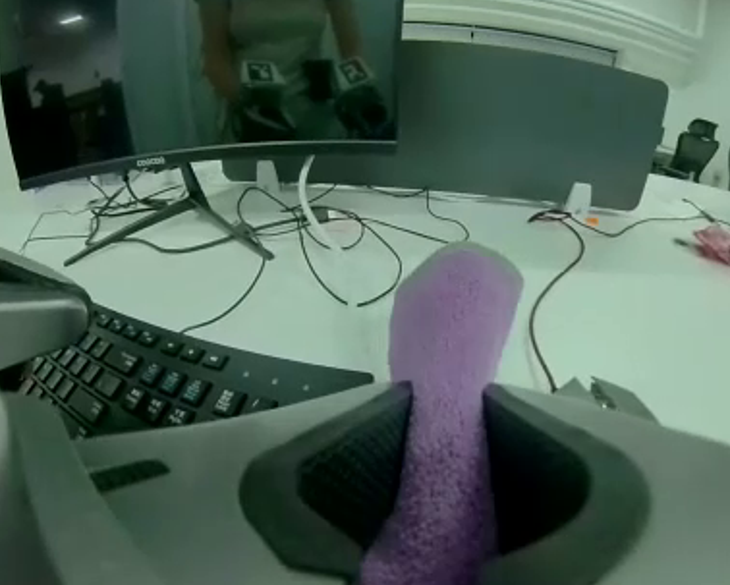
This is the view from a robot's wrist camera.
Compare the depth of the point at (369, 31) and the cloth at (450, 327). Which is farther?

point at (369, 31)

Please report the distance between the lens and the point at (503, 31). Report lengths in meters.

2.081

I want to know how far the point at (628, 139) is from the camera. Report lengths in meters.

0.291

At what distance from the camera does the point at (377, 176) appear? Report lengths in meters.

0.480

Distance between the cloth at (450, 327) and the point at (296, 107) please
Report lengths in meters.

0.302

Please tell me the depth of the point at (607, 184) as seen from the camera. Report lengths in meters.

0.348

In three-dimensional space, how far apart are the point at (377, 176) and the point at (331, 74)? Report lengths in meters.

0.225

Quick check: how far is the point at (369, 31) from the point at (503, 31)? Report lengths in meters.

3.370

